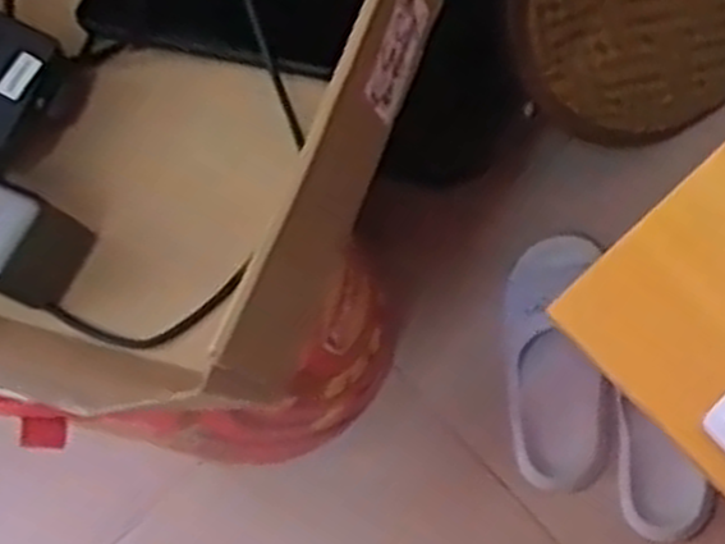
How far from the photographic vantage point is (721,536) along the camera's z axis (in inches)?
32.29

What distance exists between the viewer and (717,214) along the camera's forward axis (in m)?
0.406

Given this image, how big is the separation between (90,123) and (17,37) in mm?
65

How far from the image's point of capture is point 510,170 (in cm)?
92.9

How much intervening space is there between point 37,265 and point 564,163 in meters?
0.527

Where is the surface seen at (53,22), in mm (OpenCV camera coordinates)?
(-178, -154, 719)

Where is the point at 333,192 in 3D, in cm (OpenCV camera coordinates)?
(-1.0, -4.1, 55.5)

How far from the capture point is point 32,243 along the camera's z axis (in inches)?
23.42

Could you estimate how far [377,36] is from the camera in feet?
1.854

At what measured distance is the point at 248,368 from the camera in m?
0.541

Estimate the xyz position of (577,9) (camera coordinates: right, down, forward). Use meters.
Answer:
(0.163, -0.199, 0.763)

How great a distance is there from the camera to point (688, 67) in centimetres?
90.4

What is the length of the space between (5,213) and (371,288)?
322mm

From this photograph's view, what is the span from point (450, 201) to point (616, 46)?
0.634 ft

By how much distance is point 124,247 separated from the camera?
67.0 centimetres

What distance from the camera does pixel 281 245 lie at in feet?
1.729
